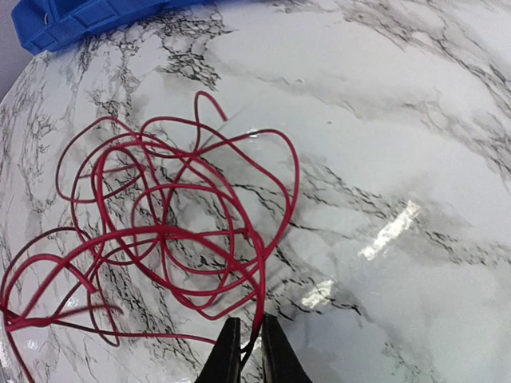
Q: Would an arrow drawn from the gripper pointing toward the red coil at (146,140) aim to the left or right?
(A) right
(B) left
A: (B) left
Q: Suppose a hand presses on the camera-view left side of the red coil at (146,140) and shoves it sideways; will the red coil at (146,140) go toward the gripper or away from the gripper?
(A) away from the gripper
(B) toward the gripper
A: (B) toward the gripper
